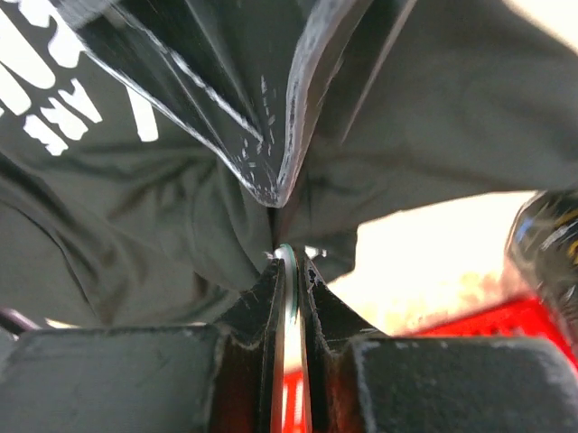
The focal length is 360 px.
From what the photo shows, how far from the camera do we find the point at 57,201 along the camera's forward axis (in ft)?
0.771

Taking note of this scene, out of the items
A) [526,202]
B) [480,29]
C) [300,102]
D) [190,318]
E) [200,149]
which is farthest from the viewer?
[190,318]

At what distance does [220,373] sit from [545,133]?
0.219m

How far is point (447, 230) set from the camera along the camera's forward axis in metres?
0.265

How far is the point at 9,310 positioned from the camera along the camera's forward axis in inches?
12.23

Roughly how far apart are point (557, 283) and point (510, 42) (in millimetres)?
142

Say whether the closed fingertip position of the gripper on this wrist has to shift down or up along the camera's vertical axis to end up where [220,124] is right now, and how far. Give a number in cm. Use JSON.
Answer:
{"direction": "up", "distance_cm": 4.6}

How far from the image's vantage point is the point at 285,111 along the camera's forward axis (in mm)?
86

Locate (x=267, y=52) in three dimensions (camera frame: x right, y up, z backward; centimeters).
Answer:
(-0.6, 3.6, -7.6)

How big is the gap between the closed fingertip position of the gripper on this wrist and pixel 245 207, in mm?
69

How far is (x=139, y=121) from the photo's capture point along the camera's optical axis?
20.7cm

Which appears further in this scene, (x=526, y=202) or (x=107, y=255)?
(x=107, y=255)

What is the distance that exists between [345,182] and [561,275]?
14.0 centimetres

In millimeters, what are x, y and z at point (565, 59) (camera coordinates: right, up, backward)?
(129, 78, -168)

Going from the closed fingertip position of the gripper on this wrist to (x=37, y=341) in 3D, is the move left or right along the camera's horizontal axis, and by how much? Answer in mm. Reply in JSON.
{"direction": "left", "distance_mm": 23}

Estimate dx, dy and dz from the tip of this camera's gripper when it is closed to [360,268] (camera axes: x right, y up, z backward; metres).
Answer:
(0.054, -0.020, -0.141)

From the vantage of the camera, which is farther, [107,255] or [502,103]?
[107,255]

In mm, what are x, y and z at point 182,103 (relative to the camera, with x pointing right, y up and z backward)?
(-33, 34, -102)

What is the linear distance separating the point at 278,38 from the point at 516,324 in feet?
1.033

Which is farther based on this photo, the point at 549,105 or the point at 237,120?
the point at 549,105

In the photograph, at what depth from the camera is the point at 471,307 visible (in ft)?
1.055

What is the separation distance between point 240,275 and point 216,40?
0.671 feet

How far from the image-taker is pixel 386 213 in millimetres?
237

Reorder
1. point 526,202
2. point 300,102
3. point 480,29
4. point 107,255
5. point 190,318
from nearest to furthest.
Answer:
point 300,102
point 480,29
point 526,202
point 107,255
point 190,318

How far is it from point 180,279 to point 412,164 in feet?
0.642

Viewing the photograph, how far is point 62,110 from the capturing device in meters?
0.199

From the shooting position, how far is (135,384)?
1.21 inches
